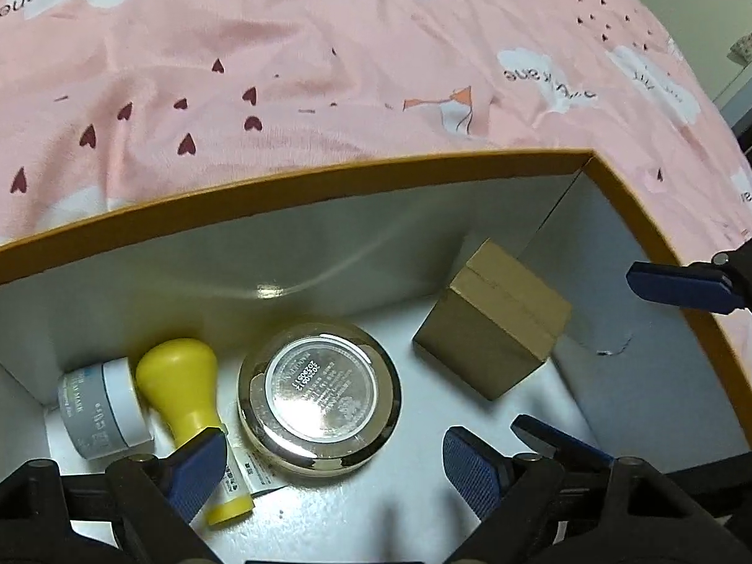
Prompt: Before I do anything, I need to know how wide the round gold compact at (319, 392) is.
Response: 2.9 inches.

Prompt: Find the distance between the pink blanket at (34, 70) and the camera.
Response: 9.9 inches.

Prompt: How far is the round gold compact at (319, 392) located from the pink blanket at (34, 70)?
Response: 12.3 inches.

